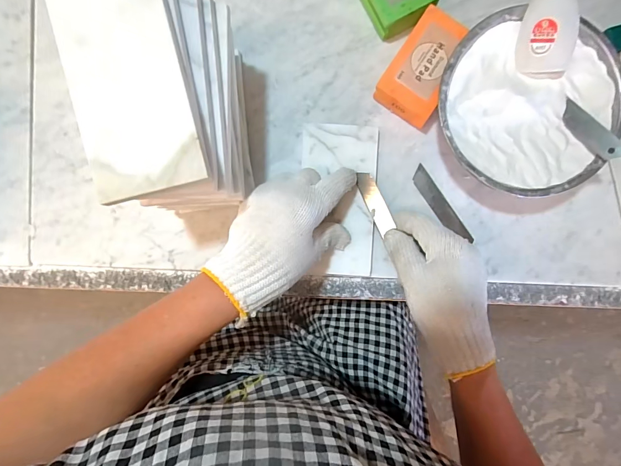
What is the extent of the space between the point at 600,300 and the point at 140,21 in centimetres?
48.4

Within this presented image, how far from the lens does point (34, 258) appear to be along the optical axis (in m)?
0.395

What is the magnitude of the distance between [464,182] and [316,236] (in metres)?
0.169

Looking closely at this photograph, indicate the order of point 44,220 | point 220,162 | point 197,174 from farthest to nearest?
1. point 44,220
2. point 220,162
3. point 197,174

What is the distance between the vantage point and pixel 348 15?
379 mm

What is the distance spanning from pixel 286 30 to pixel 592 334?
1.310 meters

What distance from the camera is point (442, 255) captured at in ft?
0.958

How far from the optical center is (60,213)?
1.288 feet

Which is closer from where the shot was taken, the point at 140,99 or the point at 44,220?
the point at 140,99

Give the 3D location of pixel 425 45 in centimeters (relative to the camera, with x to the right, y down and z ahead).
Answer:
(11.0, -17.7, 34.2)

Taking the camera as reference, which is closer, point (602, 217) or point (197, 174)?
point (197, 174)

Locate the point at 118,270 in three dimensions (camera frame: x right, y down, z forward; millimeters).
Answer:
(-199, 40, 392)

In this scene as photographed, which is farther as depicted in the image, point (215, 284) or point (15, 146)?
point (15, 146)

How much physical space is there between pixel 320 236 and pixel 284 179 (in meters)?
0.059

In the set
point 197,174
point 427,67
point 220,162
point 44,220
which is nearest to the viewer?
point 197,174

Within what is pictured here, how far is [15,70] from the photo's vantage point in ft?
1.313

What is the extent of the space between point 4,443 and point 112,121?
0.703 ft

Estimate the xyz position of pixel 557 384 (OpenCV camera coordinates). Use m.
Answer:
(0.811, 0.498, 1.108)

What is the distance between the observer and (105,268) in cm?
39.2

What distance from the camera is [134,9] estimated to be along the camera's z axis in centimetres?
25.9

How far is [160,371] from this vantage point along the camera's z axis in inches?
10.69

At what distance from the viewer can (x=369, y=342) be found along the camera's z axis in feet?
1.297

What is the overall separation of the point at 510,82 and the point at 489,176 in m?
0.087
